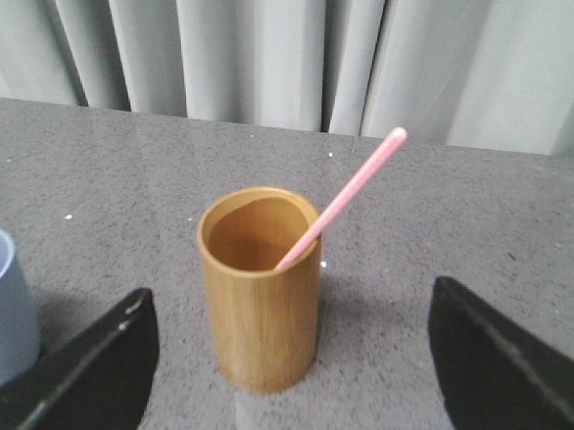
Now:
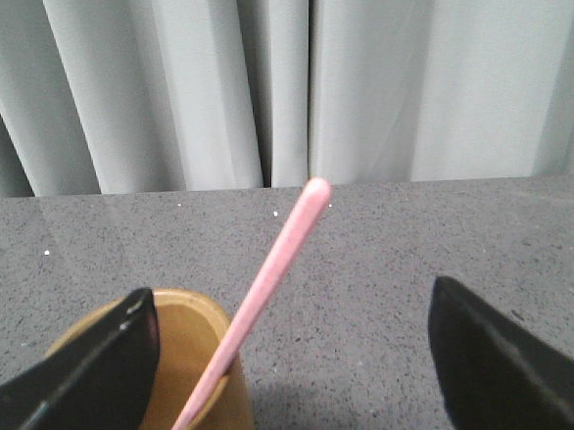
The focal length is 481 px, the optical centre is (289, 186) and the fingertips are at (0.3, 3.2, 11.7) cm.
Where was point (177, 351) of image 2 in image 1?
[272, 229]
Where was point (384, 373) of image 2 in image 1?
[403, 279]
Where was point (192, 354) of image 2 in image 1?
[282, 232]
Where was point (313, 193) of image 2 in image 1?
[397, 134]
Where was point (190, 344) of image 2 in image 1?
[282, 225]
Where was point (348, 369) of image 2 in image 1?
[376, 272]
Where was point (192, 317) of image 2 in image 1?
[289, 208]
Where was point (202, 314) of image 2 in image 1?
[298, 207]
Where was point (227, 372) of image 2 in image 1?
[318, 238]
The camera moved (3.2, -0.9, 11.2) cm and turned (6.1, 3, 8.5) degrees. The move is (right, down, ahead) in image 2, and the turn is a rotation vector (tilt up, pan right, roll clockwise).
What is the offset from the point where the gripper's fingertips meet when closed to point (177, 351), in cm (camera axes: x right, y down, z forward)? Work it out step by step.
Match in image 1: (272, 229)
Lens distortion: small
Corrected for the turn = (272, 229) rotated by (-6.1, -3, -8.5) degrees = (257, 285)
Shift in x = 257 - 177 = 80 px
Pixels from centre = 257 - 289 = -32 px
Depth = (focal length * move right - pixels from centre * move ahead) / shift = (481 * 3.2 - (-32) * 11.2) / 80 = (1539.2 - (-358.4)) / 80 = 1897.6 / 80 = 23.7 cm
Right of the camera = (x - centre x) * depth / focal length = (177 - 289) * 23.7 / 481 = -5.5 cm
Down from the camera = (y - centre y) * depth / focal length = (351 - 186) * 23.7 / 481 = 8.1 cm
Offset = (right, down, depth) - fingertips = (-5.5, 8.1, 23.7) - (0.3, 3.2, 11.7) = (-5.8, 4.9, 12.0) cm
Between the fingers? no
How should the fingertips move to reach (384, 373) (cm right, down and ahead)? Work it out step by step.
Match in image 1: (403, 279)
Lens distortion: small
Corrected for the turn = (403, 279) rotated by (-6.1, -3, -8.5) degrees = (396, 315)
Shift in y = 315 - 373 = -58 px
Pixels from centre = 315 - 186 = 129 px
Depth = (focal length * move down - pixels from centre * move ahead) / shift = (481 * (-0.9) - 129 * 11.2) / (-58) = (-432.9 - 1444.8) / (-58) = -1877.7 / (-58) = 32.4 cm
Right of the camera = (x - centre x) * depth / focal length = (384 - 289) * 32.4 / 481 = 6.4 cm
Down from the camera = (y - centre y) * depth / focal length = (373 - 186) * 32.4 / 481 = 12.6 cm
Offset = (right, down, depth) - fingertips = (6.4, 12.6, 32.4) - (0.3, 3.2, 11.7) = (6.1, 9.4, 20.7) cm
Between the fingers? no
